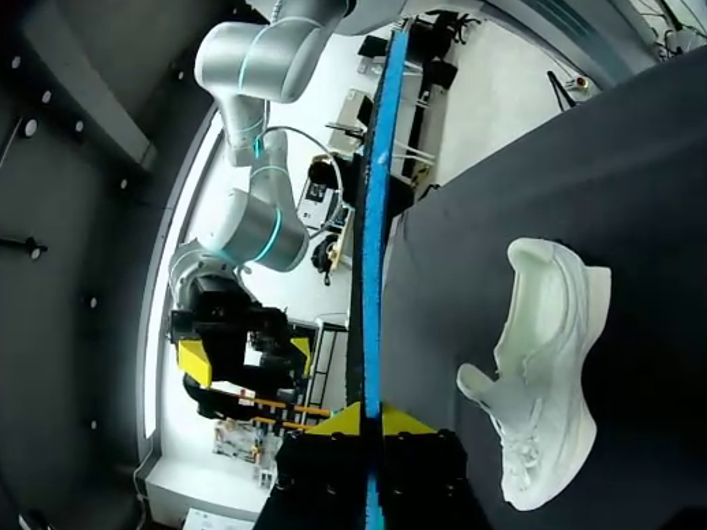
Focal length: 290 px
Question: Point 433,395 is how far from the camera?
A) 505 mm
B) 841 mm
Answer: A) 505 mm

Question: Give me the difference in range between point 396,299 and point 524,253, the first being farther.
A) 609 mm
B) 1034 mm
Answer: A) 609 mm

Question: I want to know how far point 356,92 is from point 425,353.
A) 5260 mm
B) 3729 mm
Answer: B) 3729 mm

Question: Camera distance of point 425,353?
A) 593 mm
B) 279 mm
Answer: A) 593 mm

